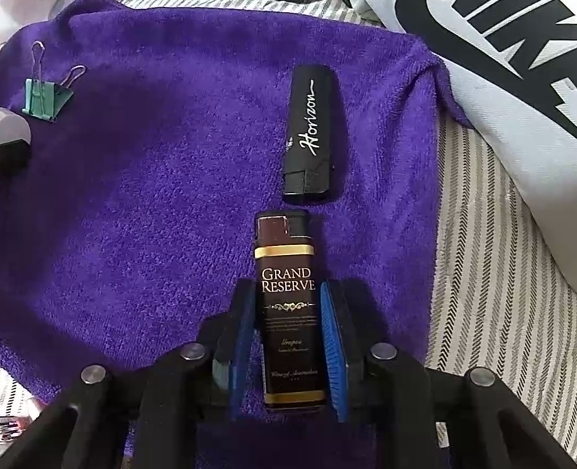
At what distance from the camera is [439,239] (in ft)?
0.474

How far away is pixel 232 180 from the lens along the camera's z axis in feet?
0.492

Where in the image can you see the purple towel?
(154,174)

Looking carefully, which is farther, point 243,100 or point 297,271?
point 243,100

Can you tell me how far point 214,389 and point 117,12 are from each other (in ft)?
0.760

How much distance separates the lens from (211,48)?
0.171 metres

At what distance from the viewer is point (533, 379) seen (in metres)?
0.116

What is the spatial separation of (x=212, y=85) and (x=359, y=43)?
0.086 meters

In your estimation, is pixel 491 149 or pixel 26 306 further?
pixel 491 149

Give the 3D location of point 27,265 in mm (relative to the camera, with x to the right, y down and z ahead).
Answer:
(-139, 20, 134)

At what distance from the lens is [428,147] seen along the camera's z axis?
0.394 feet

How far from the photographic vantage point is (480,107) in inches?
5.26

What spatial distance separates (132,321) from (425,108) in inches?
6.21

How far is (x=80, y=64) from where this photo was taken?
18.7 centimetres

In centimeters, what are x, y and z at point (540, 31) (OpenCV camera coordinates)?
(10.4, -7.9, 8.4)

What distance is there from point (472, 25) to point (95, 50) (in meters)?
0.246

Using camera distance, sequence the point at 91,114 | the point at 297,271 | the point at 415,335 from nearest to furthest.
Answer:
the point at 415,335
the point at 297,271
the point at 91,114

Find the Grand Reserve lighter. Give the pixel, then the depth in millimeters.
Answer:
[288,307], 120 millimeters

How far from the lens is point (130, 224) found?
0.143m

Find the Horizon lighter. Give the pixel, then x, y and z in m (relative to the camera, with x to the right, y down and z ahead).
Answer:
[311, 134], at (0.010, -0.045, 0.144)
